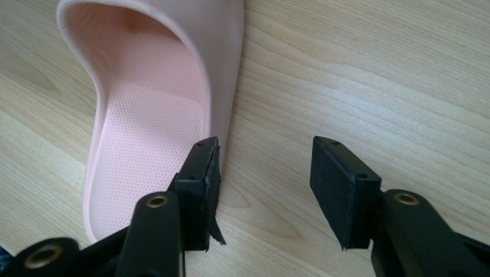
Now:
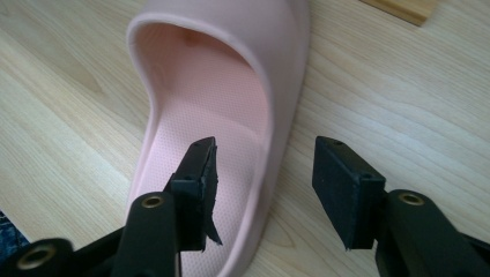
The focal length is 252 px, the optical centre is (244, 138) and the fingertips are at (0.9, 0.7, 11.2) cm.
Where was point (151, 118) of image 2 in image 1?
[99, 102]
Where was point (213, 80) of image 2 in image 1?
[157, 61]
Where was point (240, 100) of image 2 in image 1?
[183, 76]
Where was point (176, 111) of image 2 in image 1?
[123, 93]
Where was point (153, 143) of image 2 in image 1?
[104, 126]
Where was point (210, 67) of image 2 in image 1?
[153, 50]
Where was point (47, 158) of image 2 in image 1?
[6, 158]
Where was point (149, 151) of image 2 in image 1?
[101, 135]
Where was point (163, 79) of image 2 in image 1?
[107, 64]
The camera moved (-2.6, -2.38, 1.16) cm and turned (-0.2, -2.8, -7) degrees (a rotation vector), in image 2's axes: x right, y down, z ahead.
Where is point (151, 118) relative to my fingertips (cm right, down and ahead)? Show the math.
Match in image 1: (99, 102)
Lens distortion: small
With the camera's turn undone = (99, 102) rotated by (0.2, 2.8, 7) degrees = (120, 86)
Disparity in y = 86 − 118 = -32 px
Pixels from centre = 86 − 138 = -52 px
Depth = (focal length × move down − pixels from centre × move ahead) ÷ disparity = (252 × (-2.38) − (-52) × 1.16) ÷ (-32) = (-599.76 − (-60.32)) ÷ (-32) = -539.44 ÷ (-32) = 16.9 cm
Right of the camera = (x − centre x) × depth ÷ focal length = (151 − 244) × 16.9 ÷ 252 = -6.2 cm
Down from the camera = (y − centre y) × depth ÷ focal length = (118 − 138) × 16.9 ÷ 252 = -1.3 cm
From the fingertips = (right, down, depth) − fingertips = (-6.2, -1.3, 16.9) − (0.9, 0.7, 11.2) = (-7.1, -2.0, 5.7) cm
If I closed now, would that point be between the fingertips? no
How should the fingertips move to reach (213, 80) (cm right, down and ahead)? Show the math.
Match in image 1: (157, 61)
Lens distortion: small
With the camera's turn undone = (157, 61) rotated by (0.2, 2.8, 7) degrees = (180, 52)
Disparity in x = 180 − 213 = -33 px
Pixels from centre = 180 − 244 = -64 px
Depth = (focal length × move right − pixels from centre × move ahead) ÷ disparity = (252 × (-2.6) − (-64) × 1.16) ÷ (-33) = (-655.2 − (-74.24)) ÷ (-33) = -580.96 ÷ (-33) = 17.6 cm
Right of the camera = (x − centre x) × depth ÷ focal length = (213 − 244) × 17.6 ÷ 252 = -2.2 cm
Down from the camera = (y − centre y) × depth ÷ focal length = (80 − 138) × 17.6 ÷ 252 = -4.1 cm
From the fingertips = (right, down, depth) − fingertips = (-2.2, -4.1, 17.6) − (0.9, 0.7, 11.2) = (-3.1, -4.8, 6.4) cm
If I closed now, would that point be between the fingertips? no
